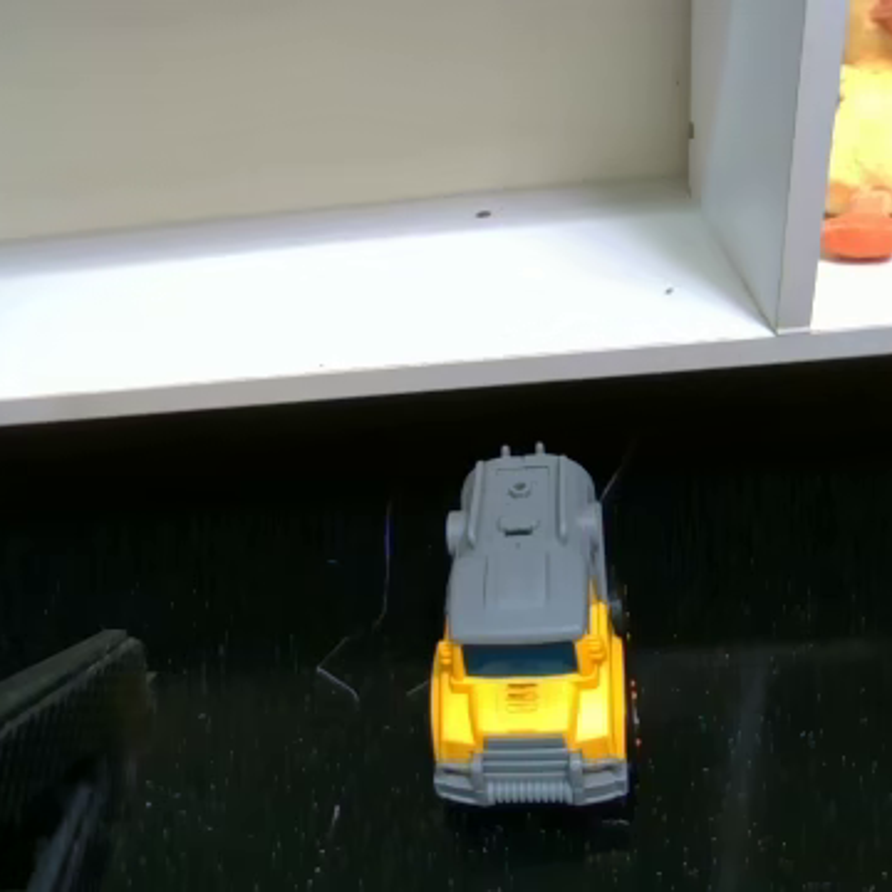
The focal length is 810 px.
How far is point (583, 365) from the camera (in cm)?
29.5
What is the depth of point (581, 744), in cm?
22.2
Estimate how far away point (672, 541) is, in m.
0.337
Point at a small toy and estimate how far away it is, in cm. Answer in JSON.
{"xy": [533, 739], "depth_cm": 22.2}
